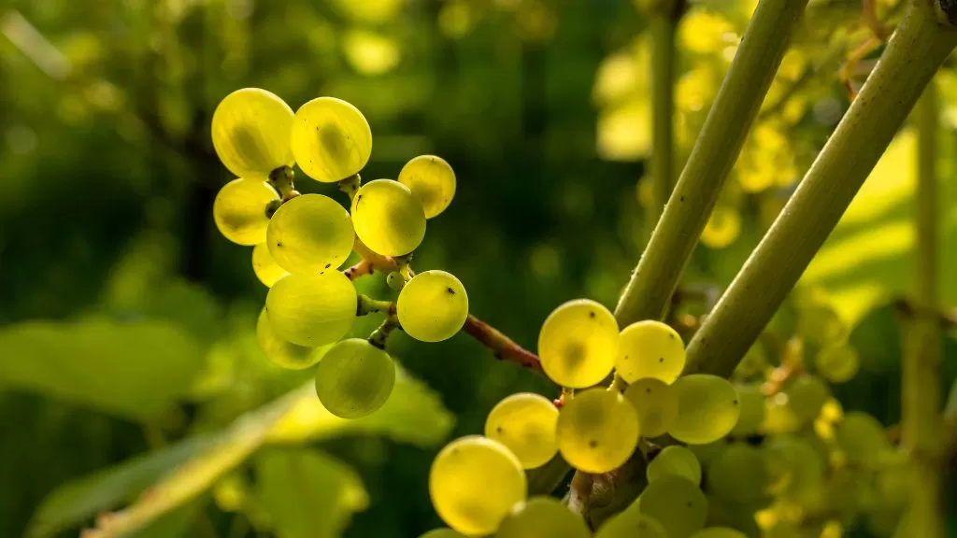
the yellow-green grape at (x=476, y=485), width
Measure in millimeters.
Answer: About 16 mm
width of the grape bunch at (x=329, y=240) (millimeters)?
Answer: About 39 mm
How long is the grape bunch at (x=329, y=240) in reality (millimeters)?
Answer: About 59 mm
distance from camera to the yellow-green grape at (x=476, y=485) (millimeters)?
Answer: About 217 mm
